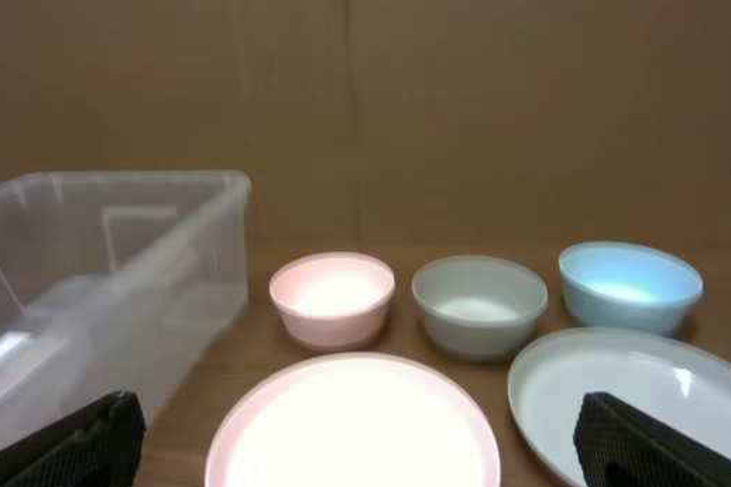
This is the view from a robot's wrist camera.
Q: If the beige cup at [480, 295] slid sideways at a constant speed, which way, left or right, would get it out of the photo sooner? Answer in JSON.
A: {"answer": "right"}
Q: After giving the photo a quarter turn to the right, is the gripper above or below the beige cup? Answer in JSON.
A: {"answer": "above"}
